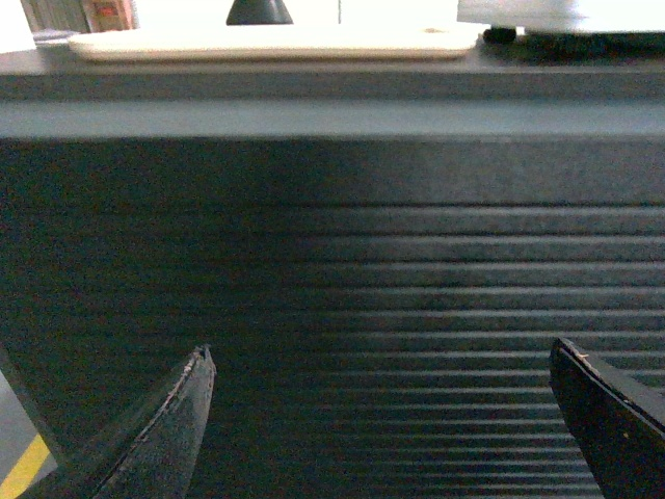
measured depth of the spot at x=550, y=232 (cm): 29.4
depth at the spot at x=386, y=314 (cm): 32.9
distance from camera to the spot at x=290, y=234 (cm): 29.6
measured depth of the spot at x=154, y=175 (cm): 27.6
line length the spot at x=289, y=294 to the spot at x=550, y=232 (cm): 19.4
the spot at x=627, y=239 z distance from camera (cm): 29.6
